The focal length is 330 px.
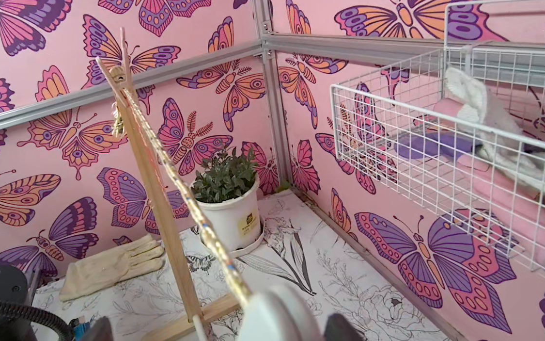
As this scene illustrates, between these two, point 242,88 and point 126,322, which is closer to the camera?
point 126,322

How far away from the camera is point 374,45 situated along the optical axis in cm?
49.1

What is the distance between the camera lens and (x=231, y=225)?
718mm

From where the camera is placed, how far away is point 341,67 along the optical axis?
0.639 metres

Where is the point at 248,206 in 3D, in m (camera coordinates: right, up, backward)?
(-0.059, -0.072, -0.720)

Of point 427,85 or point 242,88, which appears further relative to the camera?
point 242,88

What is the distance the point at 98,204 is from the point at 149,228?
0.155m

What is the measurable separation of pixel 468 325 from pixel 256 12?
71.6 centimetres

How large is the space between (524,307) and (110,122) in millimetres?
801

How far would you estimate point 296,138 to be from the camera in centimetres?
89.9

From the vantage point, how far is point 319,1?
62.9 centimetres

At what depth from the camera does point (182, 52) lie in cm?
76.8

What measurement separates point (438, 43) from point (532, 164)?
0.227 m

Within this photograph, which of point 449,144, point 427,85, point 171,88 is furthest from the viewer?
point 171,88

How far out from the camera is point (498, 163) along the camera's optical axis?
264mm

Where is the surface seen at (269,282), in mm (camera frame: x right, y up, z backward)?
(-13, -210, -691)

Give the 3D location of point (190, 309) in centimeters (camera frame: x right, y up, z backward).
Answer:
(-15.4, -23.5, -59.4)

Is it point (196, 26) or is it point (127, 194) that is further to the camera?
point (127, 194)

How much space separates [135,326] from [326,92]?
587 mm

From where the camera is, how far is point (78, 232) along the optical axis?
2.635ft

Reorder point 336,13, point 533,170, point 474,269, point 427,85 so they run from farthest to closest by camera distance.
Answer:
point 336,13 > point 474,269 > point 427,85 > point 533,170

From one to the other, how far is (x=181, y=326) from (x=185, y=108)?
0.476 meters

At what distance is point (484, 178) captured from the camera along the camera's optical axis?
278mm
